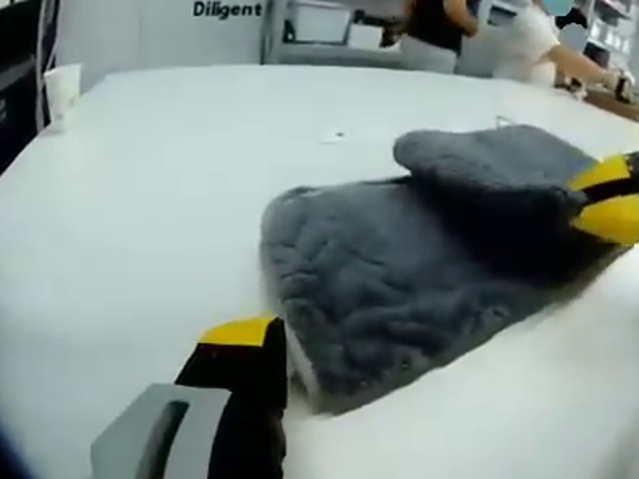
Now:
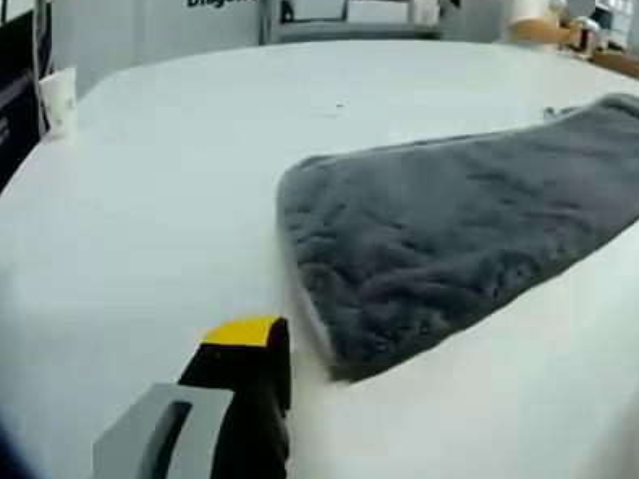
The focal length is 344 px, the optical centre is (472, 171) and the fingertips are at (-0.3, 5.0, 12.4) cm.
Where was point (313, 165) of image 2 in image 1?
[299, 197]
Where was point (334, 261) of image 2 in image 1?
[316, 298]
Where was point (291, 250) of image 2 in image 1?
[276, 284]
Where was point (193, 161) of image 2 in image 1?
[184, 178]
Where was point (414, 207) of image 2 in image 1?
[396, 245]
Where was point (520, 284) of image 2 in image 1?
[498, 323]
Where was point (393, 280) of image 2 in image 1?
[373, 318]
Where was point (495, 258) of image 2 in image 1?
[474, 298]
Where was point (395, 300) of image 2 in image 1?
[375, 337]
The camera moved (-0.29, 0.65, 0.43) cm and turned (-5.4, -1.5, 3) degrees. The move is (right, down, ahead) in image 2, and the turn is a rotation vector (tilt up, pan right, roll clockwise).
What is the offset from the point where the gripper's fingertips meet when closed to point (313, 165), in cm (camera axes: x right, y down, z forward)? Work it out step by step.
Same point in image 1: (299, 197)
Lens distortion: too large to triangulate
Depth: about 23.2 cm
Right of the camera: about -11.6 cm
Down from the camera: about -0.5 cm
Offset = (right, down, depth) - fingertips = (-11.6, -0.5, 23.2) - (-0.3, 5.0, 12.4) = (-11.3, -5.5, 10.8) cm
Between the fingers? no
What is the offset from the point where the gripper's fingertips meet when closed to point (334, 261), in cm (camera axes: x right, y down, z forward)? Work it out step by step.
Same point in image 1: (316, 298)
Lens distortion: too large to triangulate
Depth: about 15.1 cm
Right of the camera: about -6.6 cm
Down from the camera: about 4.3 cm
Offset = (right, down, depth) - fingertips = (-6.6, 4.3, 15.1) - (-0.3, 5.0, 12.4) = (-6.3, -0.7, 2.7) cm
Between the fingers? no
